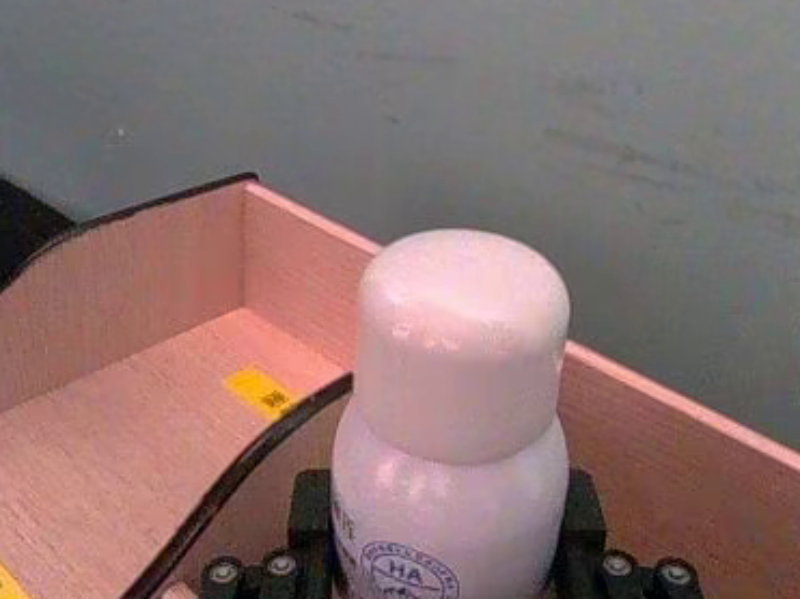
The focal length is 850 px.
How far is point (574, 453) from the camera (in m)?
0.245
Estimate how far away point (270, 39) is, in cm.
40.2
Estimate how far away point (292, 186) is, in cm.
42.6
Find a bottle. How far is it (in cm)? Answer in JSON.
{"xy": [453, 406], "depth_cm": 12.2}
